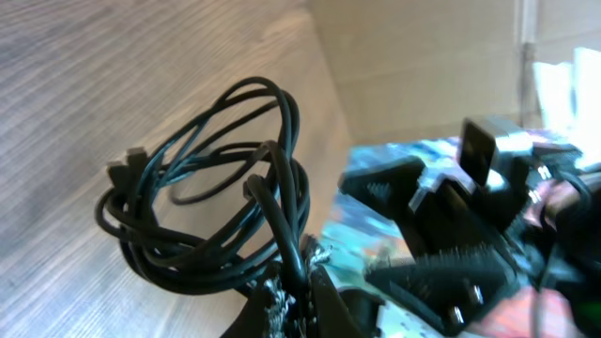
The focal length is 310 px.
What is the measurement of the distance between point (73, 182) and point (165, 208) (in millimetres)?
101

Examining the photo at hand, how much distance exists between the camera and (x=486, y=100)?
2.478 ft

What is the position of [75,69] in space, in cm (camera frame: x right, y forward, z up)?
(-21.0, 28.1, 9.3)

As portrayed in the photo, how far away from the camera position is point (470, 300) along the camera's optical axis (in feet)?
0.624

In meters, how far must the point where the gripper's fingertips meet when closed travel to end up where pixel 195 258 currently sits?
0.057

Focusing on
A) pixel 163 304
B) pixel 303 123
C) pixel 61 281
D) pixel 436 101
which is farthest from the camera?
pixel 436 101

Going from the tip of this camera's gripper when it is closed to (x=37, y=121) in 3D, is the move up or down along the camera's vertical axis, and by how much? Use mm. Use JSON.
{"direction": "up", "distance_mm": 74}

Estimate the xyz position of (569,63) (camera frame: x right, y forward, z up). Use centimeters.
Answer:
(57.5, 64.8, 22.9)

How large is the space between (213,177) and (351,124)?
1.934ft

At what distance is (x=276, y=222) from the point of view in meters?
0.090

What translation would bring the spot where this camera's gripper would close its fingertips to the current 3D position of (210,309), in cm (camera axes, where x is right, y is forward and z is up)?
(-12.0, 31.0, -15.3)

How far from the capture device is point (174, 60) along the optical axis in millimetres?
380

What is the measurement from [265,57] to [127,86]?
289 millimetres

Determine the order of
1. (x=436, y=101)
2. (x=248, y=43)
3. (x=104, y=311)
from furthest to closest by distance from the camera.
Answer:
(x=436, y=101), (x=248, y=43), (x=104, y=311)

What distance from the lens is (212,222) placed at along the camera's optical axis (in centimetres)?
41.9

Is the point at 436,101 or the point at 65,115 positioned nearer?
the point at 65,115

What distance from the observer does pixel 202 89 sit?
418 mm

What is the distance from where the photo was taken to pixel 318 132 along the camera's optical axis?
0.739m

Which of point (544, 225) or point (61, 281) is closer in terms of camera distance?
point (544, 225)

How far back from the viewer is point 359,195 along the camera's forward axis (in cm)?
28.6

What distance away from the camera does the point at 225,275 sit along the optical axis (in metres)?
0.131

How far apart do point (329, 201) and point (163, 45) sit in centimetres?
52.1

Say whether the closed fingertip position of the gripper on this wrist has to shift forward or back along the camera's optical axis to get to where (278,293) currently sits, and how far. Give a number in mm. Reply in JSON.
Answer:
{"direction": "back", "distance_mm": 24}

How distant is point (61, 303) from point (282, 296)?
28.8 cm

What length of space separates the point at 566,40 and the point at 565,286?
620 mm

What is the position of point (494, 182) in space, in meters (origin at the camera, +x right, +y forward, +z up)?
(0.134, 0.210, -0.009)

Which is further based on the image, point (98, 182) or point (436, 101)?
point (436, 101)
